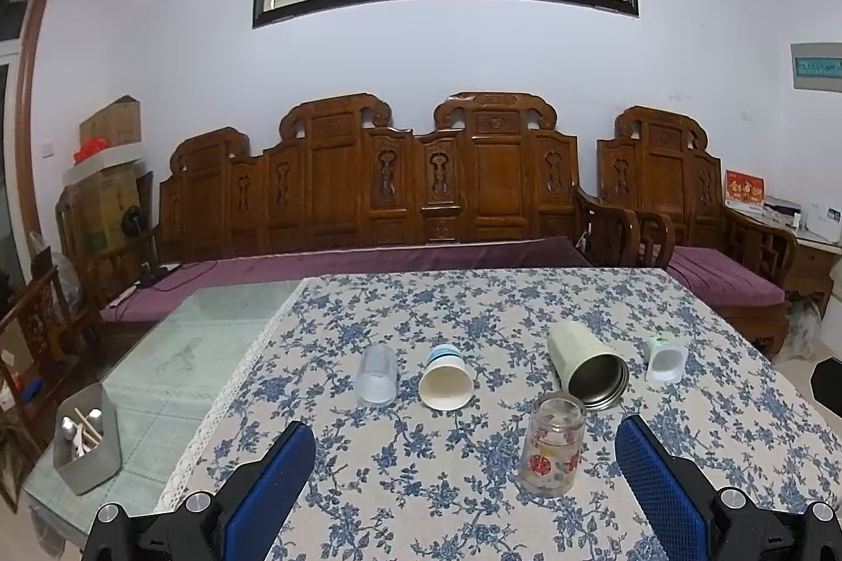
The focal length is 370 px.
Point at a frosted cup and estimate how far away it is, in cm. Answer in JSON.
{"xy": [374, 385], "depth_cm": 48.8}
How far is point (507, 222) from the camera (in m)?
1.54
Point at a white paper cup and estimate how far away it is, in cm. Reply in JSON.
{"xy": [445, 381], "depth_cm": 48.3}
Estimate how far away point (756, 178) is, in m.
1.44
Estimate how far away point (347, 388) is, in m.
0.53
